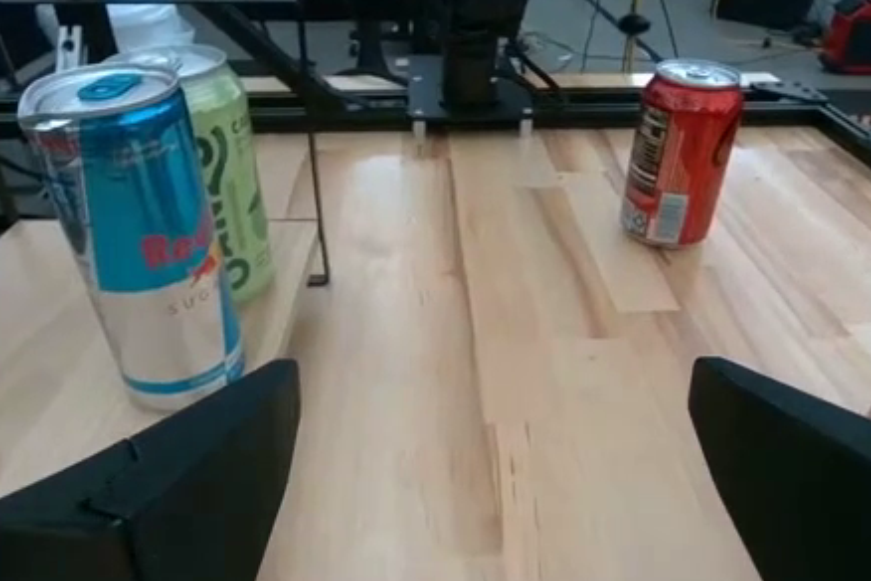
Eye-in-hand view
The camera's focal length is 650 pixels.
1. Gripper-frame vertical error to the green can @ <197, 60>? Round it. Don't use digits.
four centimetres up
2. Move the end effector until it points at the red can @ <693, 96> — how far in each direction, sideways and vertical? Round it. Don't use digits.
fifteen centimetres right / two centimetres up
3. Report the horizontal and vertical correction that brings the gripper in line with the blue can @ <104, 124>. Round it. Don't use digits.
twelve centimetres left / three centimetres up
